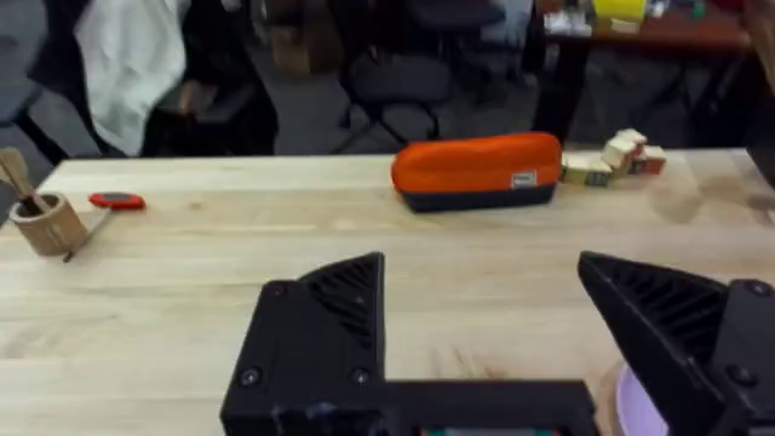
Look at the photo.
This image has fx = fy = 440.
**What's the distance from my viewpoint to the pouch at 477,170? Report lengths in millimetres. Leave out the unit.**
583

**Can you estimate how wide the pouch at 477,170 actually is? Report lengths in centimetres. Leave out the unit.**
9.0

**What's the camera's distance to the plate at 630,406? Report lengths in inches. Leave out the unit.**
15.1

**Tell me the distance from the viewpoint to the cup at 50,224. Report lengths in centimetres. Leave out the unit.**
49.2

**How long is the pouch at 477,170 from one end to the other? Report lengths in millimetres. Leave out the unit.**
226

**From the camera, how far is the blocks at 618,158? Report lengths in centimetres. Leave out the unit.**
60.2

